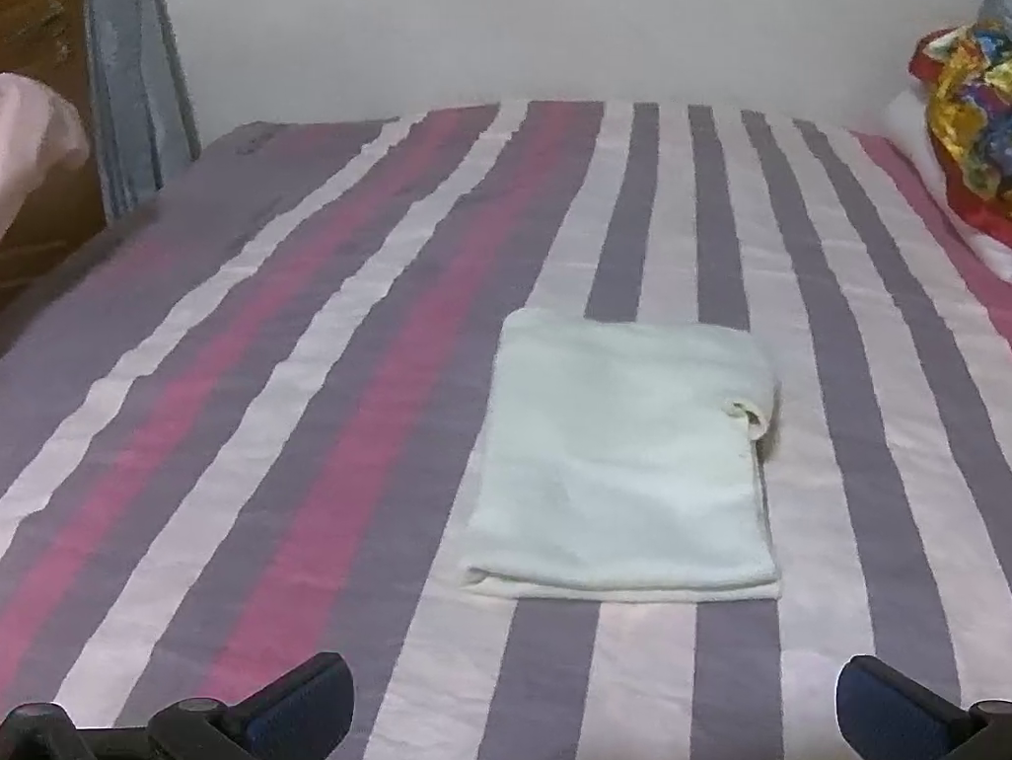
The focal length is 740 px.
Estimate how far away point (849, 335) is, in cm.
64.2
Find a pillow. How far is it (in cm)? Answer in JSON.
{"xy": [906, 133], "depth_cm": 106.0}
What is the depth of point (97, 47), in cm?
105.0
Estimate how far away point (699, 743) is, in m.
0.343
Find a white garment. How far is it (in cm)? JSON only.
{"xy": [622, 472], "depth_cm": 46.6}
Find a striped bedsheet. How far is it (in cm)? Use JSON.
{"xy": [211, 463], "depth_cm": 50.5}
